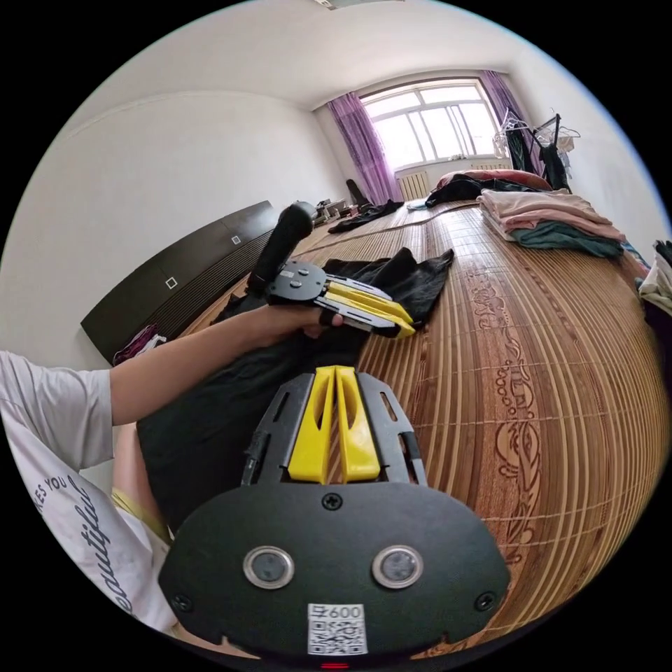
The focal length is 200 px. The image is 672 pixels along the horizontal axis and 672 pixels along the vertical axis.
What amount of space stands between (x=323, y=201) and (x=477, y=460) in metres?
3.507

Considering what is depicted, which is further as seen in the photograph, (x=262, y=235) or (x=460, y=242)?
(x=262, y=235)

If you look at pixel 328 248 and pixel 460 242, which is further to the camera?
pixel 328 248

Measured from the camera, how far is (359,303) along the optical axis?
25.5 cm

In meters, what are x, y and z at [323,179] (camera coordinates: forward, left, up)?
(3.120, 0.240, 3.240)

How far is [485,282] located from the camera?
0.286m

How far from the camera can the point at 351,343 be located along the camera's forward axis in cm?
34.2

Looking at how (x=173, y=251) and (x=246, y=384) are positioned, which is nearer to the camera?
(x=246, y=384)

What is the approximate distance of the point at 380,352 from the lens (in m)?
0.298

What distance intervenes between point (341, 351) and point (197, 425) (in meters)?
0.371

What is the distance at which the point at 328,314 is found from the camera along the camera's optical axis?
0.238m

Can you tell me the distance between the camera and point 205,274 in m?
1.573

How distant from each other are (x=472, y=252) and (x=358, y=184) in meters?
4.899

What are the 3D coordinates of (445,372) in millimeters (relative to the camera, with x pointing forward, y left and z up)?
(219, -134, -34)

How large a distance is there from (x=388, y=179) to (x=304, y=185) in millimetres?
1981

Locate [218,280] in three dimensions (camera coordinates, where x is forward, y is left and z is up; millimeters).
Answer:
(1685, 1136, 620)

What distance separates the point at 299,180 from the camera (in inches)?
103.60

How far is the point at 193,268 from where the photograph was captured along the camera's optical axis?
1480 mm

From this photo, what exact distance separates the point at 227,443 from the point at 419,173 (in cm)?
513.2

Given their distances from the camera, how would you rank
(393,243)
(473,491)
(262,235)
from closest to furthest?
1. (473,491)
2. (393,243)
3. (262,235)

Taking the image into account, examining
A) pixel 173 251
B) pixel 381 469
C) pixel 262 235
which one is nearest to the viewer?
pixel 381 469

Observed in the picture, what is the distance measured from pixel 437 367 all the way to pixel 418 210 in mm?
1177

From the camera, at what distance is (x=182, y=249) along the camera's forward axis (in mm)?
1379
